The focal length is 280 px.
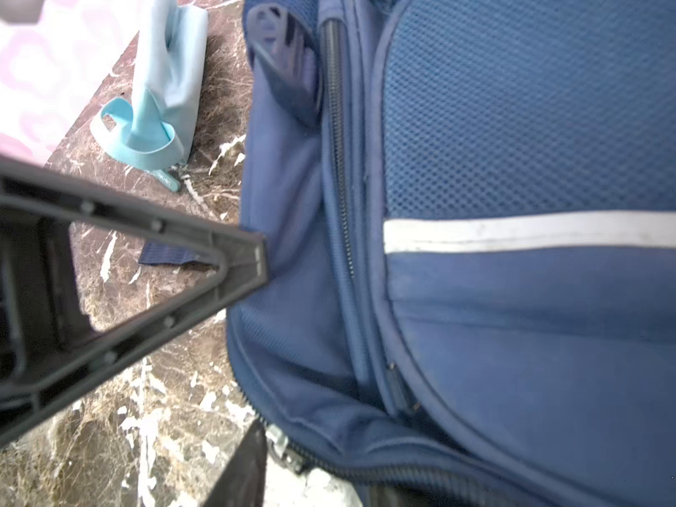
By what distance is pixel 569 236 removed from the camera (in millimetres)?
67

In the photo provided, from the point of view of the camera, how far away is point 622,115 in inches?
2.83

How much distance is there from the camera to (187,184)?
24.0cm

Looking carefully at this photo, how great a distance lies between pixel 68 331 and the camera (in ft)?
0.25

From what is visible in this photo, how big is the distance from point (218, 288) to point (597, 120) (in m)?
0.10

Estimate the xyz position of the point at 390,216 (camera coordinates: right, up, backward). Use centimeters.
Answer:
(1.5, 1.0, -8.7)

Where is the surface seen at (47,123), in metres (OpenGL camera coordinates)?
(-0.484, 0.203, -0.430)

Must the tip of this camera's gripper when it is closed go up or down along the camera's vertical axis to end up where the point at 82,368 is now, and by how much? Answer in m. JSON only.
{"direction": "up", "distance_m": 0.025}

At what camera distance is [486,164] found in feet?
0.26

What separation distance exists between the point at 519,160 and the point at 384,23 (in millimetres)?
80

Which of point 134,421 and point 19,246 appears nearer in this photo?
point 19,246

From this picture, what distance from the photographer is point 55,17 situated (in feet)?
1.35

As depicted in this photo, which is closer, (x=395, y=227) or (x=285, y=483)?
(x=395, y=227)

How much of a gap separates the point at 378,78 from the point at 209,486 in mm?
191

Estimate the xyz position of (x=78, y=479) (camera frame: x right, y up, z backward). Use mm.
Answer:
(-167, -136, -168)

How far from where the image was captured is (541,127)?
0.08 meters

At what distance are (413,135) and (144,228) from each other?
0.08 meters

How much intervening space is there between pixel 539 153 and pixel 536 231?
2.0cm

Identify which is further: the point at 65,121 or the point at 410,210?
the point at 65,121

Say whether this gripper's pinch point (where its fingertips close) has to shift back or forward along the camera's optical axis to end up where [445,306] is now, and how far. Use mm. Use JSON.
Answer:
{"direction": "back", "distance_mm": 17}

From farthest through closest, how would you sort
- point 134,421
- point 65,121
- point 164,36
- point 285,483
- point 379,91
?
point 65,121 > point 164,36 > point 134,421 > point 285,483 > point 379,91

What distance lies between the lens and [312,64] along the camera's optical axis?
0.12m

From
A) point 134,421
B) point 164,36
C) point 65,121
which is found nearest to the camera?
point 134,421

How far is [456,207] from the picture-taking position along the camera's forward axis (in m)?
0.08

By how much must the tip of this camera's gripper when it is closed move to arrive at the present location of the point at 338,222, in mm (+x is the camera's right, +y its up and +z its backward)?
(9, 62, -13)

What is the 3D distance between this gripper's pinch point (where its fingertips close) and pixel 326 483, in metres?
0.05

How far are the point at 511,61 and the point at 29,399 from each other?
0.489ft
